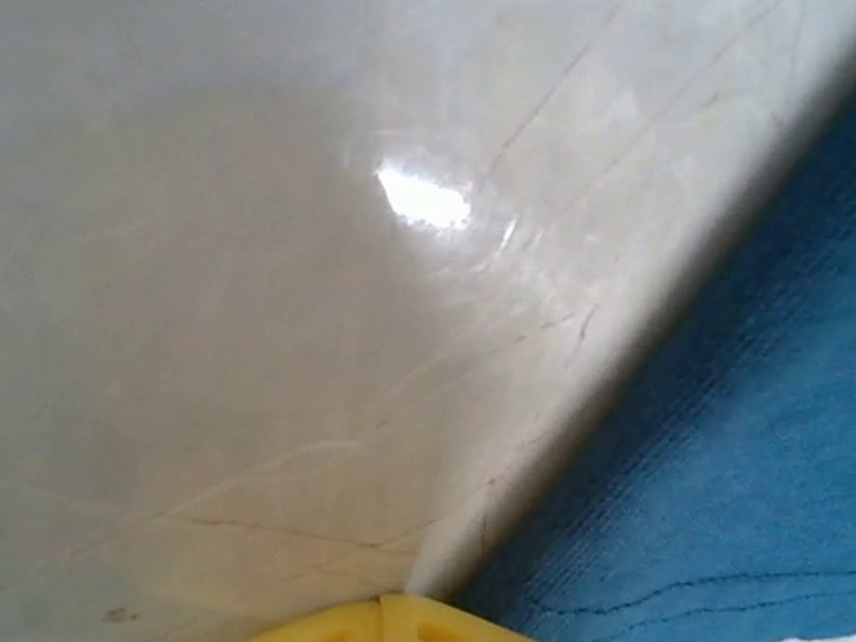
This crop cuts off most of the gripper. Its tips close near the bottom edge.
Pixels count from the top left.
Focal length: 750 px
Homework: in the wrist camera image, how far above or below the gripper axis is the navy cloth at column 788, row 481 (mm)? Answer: Up by 15 mm
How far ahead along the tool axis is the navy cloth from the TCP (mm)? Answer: 10 mm
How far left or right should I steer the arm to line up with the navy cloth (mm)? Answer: Right by 52 mm
